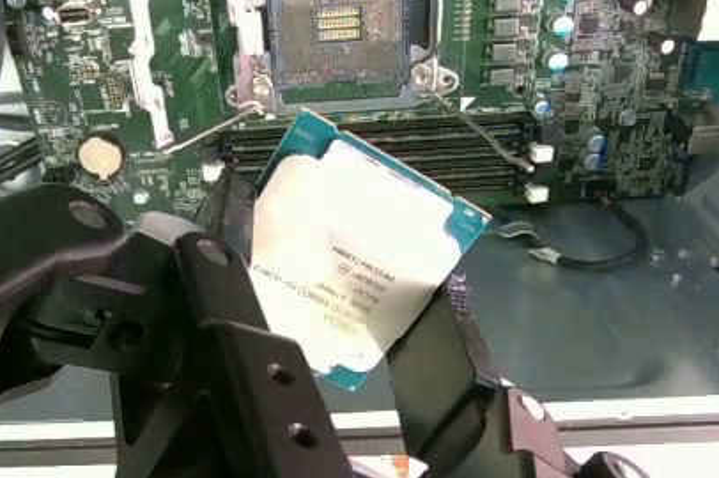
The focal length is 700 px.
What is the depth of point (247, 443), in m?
0.075
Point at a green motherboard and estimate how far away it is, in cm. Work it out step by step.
Position in the image: (181, 16)
Edges: (13, 51), (691, 51)
Size in the image = 691 - 13 = 678 px
True size ~ 29.1 cm
Distance = focal length * true size / size in the image = 700 * 29.1 / 678 = 30.0 cm
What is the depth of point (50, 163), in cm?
33.6
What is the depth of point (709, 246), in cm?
26.5
